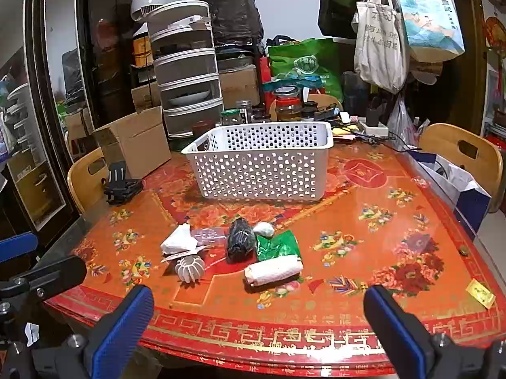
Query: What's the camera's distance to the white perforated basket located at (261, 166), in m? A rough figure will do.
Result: Around 0.46 m.
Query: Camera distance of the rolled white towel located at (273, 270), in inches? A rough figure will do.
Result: Around 13 in.
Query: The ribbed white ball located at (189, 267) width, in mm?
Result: I'd put it at 44 mm.
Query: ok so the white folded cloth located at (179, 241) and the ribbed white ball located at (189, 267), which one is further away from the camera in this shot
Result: The white folded cloth is further.
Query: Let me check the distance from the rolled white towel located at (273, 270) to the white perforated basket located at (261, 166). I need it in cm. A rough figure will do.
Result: They're about 22 cm apart.
